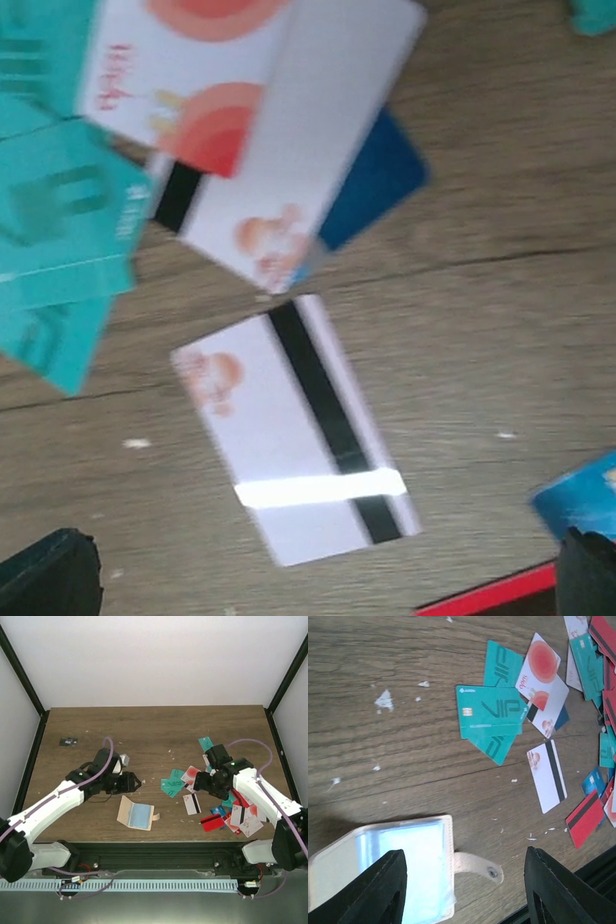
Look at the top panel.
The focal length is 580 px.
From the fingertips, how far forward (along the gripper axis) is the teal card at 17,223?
roughly 5 in

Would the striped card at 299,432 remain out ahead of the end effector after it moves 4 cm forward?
yep

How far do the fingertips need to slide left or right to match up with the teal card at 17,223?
left: 4 in

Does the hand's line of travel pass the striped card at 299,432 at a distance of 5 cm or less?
yep

